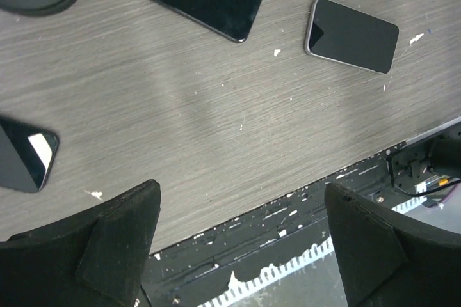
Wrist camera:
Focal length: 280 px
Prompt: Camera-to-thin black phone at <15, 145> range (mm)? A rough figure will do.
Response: 283 mm

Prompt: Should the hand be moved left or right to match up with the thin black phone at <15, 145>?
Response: Left

